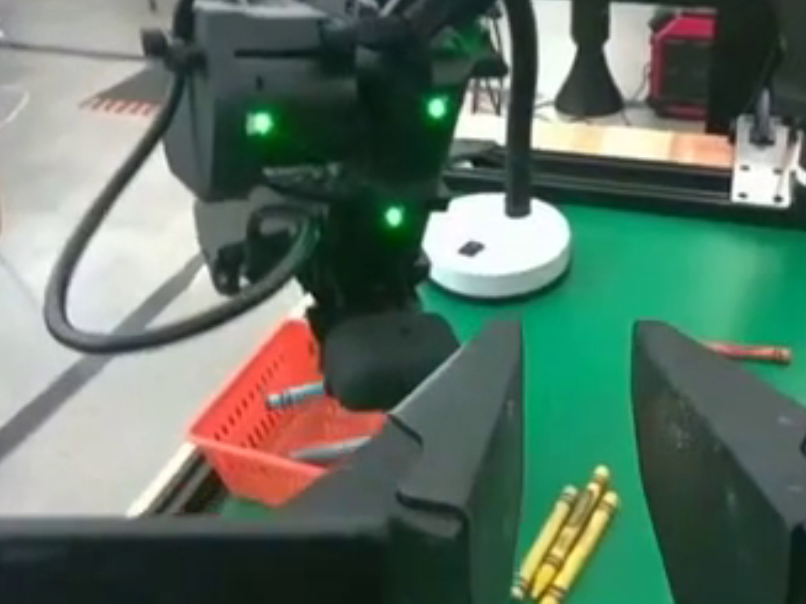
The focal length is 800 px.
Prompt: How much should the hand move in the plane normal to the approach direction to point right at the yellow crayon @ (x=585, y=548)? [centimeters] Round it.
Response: 3 cm to the right and 26 cm down

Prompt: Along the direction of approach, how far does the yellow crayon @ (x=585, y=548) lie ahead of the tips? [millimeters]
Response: Approximately 243 mm

